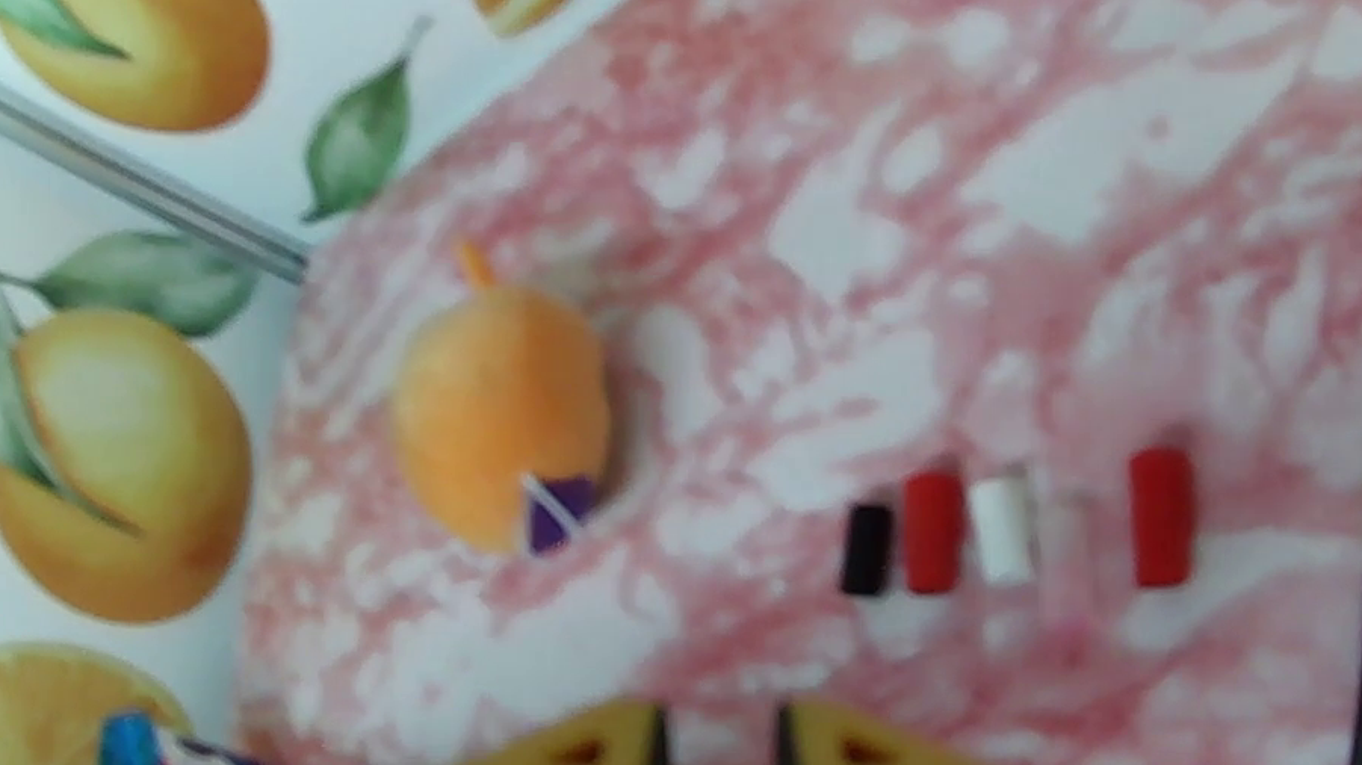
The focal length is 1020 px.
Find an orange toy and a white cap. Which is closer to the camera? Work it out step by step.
Orange toy: at (496, 393), depth ≈ 38.1 cm
White cap: at (1001, 501), depth ≈ 28.6 cm
Comparison: 28.6 < 38.1
Answer: white cap
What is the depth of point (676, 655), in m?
0.367
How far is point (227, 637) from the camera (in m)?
0.742
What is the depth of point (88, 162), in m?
0.770
